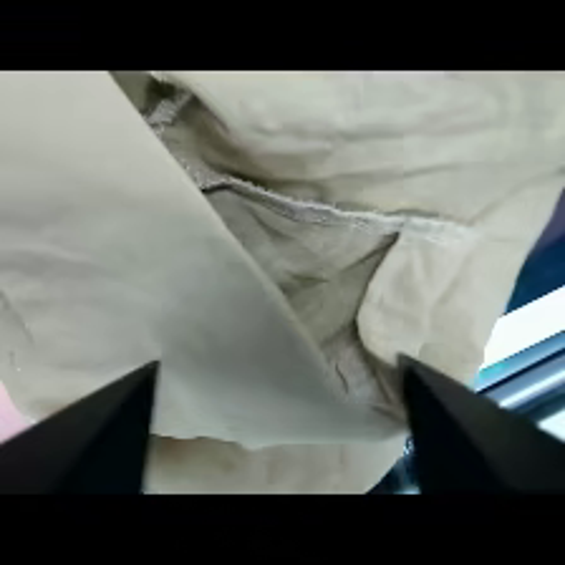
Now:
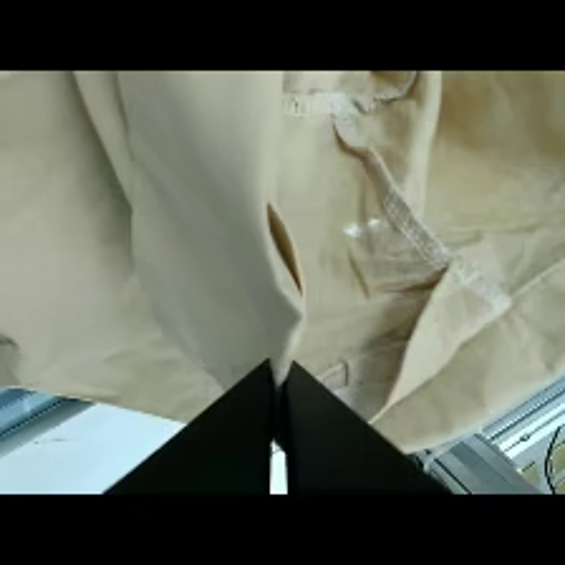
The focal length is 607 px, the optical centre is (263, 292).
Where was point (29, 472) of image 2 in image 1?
out of view
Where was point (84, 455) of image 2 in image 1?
out of view
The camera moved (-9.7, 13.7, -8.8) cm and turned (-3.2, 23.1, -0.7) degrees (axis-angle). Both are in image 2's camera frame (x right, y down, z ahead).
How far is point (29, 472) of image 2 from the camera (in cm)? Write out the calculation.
In image 1: out of view, so can't triangulate
Depth ≈ 33.0 cm
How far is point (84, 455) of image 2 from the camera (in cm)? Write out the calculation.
In image 1: out of view, so can't triangulate
Depth ≈ 34.0 cm
